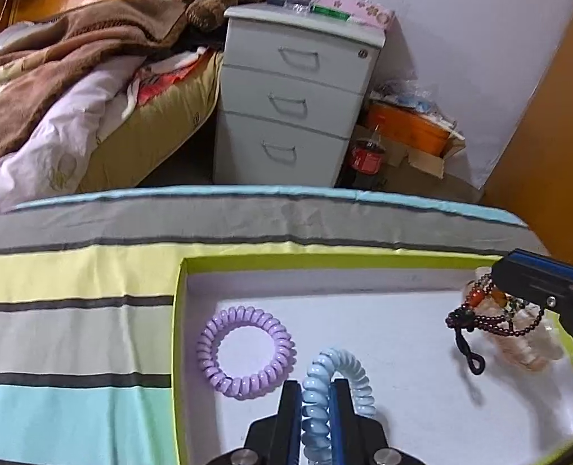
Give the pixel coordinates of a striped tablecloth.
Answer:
[54,342]

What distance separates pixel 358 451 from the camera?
0.074m

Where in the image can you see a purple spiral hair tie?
[246, 353]

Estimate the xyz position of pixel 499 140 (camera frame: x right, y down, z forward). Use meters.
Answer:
(0.856, -0.425, 1.207)

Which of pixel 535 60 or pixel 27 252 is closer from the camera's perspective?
pixel 27 252

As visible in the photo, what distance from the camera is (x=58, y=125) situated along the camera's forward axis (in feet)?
1.451

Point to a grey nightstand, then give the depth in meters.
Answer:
(296, 94), 0.881 meters

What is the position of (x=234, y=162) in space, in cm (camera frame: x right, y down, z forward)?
(-16.2, -22.1, 106.0)

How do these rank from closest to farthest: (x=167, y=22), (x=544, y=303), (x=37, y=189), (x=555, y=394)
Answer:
(x=544, y=303)
(x=555, y=394)
(x=37, y=189)
(x=167, y=22)

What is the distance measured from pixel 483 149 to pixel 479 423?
1379mm

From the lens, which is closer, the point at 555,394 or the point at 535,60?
the point at 555,394

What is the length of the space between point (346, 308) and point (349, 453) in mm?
143

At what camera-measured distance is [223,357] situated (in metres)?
0.176

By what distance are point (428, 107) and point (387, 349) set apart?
1.188m

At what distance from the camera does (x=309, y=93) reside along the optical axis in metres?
0.872

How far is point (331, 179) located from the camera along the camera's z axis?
1035mm

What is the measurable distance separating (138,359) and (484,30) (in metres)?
1.408

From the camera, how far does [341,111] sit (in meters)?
0.885

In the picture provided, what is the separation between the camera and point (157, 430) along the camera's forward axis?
14.1 centimetres

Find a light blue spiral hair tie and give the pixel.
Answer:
(316,410)

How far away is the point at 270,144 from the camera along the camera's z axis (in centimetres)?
99.7

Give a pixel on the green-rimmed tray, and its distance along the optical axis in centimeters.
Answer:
[181,353], 15.6 centimeters
